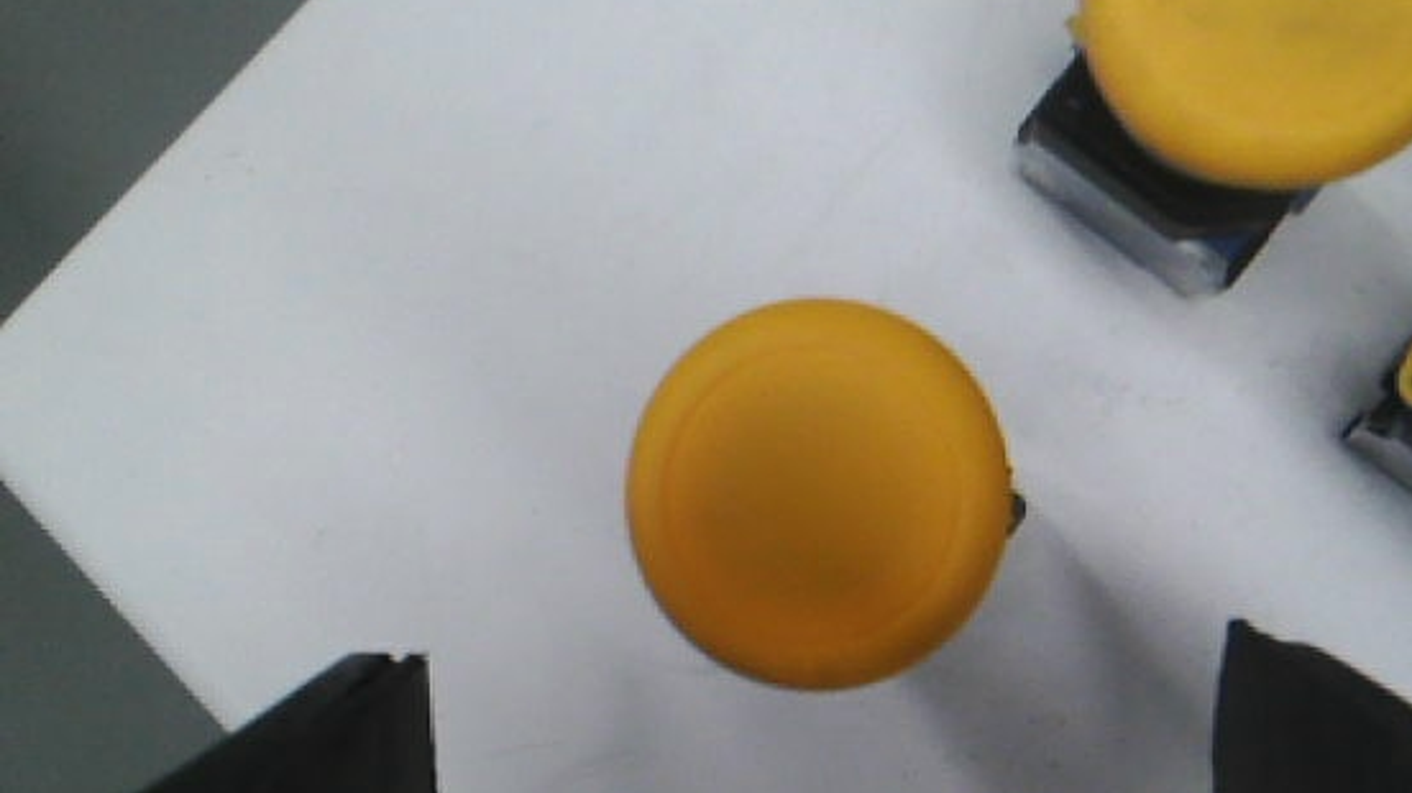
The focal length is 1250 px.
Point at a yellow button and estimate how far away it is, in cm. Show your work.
Location: (822, 479)
Edge pixels: (818, 300), (818, 686)
Size in pixels = 686 - 300 = 386 px
Physical size ≈ 3.8 cm
Distance = focal length · physical size / size in pixels = 1250 · 3.8 / 386 = 12.3 cm
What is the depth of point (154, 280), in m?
0.208
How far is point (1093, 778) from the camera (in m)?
0.192
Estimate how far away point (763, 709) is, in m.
0.198
